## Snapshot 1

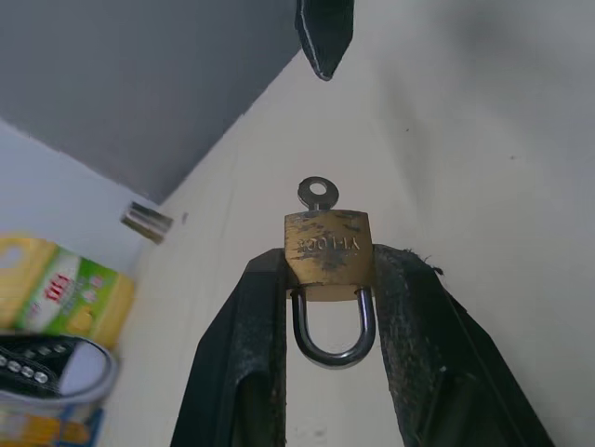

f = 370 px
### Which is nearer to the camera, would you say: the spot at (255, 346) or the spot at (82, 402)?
the spot at (255, 346)

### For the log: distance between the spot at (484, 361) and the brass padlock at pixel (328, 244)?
4.4 cm

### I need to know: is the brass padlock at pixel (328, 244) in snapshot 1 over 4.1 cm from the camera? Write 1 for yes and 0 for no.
1

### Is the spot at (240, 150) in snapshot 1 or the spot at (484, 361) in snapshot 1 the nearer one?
the spot at (484, 361) in snapshot 1

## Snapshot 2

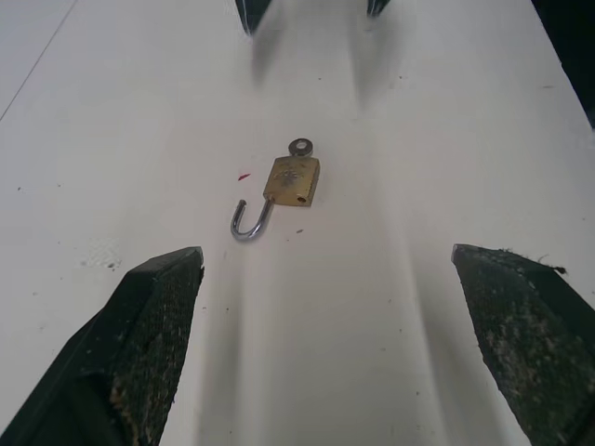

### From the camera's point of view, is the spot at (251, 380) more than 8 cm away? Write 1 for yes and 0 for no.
1

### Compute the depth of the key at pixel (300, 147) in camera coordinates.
19.2 cm

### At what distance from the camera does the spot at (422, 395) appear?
12.4 cm

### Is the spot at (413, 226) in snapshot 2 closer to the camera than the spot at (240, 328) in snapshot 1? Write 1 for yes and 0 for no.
0

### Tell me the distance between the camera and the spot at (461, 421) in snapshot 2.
11.8 cm

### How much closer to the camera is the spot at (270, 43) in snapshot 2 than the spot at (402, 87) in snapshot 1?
4.6 cm

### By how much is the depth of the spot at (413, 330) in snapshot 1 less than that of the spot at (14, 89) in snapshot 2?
23.1 cm

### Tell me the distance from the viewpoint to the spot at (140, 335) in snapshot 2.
6.4 cm

